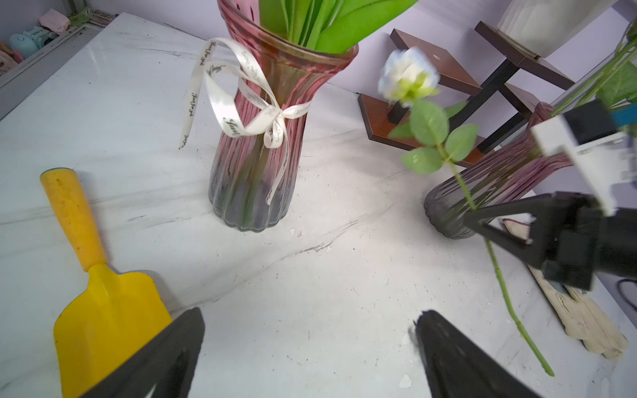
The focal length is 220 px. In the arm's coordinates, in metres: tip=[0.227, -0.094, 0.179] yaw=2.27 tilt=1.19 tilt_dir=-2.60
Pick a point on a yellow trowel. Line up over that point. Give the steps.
Yellow trowel: pixel (103, 310)
Going straight down, the gripper lands at: (252, 363)
Offset right in the image ≈ -0.135 m
Offset up in the image ≈ 0.031 m
Image right, in the arm's axes = (cos(yaw), sin(yaw)) = (cos(2.27), sin(2.27)) = (-0.644, 0.765)
Image up, in the arm's axes = (-sin(yaw), cos(yaw)) = (-0.765, -0.644)
Move = offset right × image right + offset up × image up = -0.135 × (-0.644, 0.765) + 0.031 × (-0.765, -0.644) = (0.063, -0.123) m
Goal = tip + move = (0.227, -0.094) + (0.063, -0.123) = (0.290, -0.217) m
Length of the move = √(0.063² + (-0.123)²) = 0.138 m
Lined up before moving (within 0.02 m)? 0.138 ≥ 0.02, so no
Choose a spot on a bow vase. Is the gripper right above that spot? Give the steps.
Bow vase: pixel (255, 165)
Going straight down, the gripper lands at: (252, 363)
Offset right in the image ≈ -0.037 m
Offset up in the image ≈ 0.132 m
Image right, in the arm's axes = (cos(yaw), sin(yaw)) = (cos(2.27), sin(2.27)) = (-0.644, 0.765)
Image up, in the arm's axes = (-sin(yaw), cos(yaw)) = (-0.765, -0.644)
Move = offset right × image right + offset up × image up = -0.037 × (-0.644, 0.765) + 0.132 × (-0.765, -0.644) = (-0.077, -0.113) m
Goal = tip + move = (0.227, -0.094) + (-0.077, -0.113) = (0.150, -0.207) m
Length of the move = √((-0.077)² + (-0.113)²) = 0.137 m
Lined up (within 0.02 m)? 0.137 ≥ 0.02, so no
